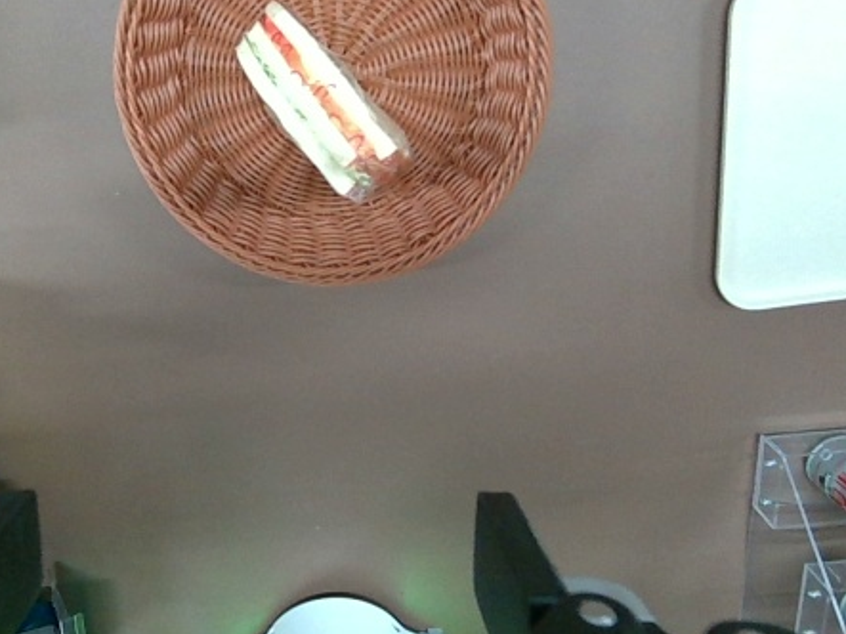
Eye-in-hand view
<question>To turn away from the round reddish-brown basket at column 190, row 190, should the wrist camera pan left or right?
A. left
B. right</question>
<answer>B</answer>
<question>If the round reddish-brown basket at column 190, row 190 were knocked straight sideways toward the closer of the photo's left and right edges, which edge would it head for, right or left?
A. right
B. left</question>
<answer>B</answer>
